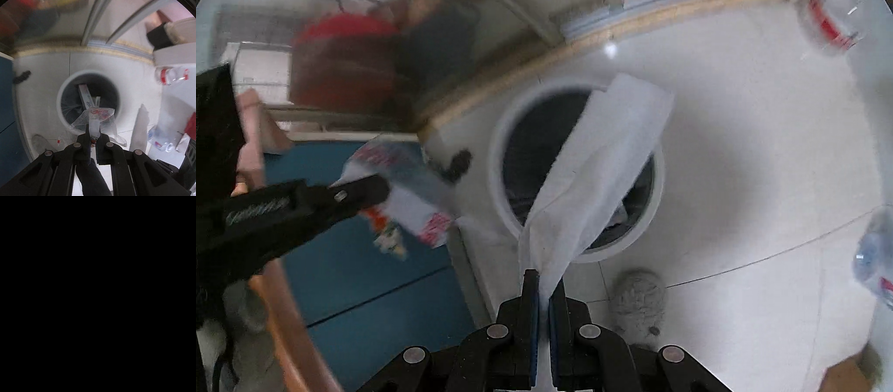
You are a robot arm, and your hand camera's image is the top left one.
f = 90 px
**Distance of the point at x=104, y=162 from the lens in millimeters?**
62mm from the camera.

**From the camera's point of view, which is nearer: the point at x=38, y=71 or the red label at x=163, y=76?**
The point at x=38, y=71 is closest.

**dist the round white trash bin at x=61, y=96 to the red label at x=163, y=76 in millimeters?**
Roughly 797mm.

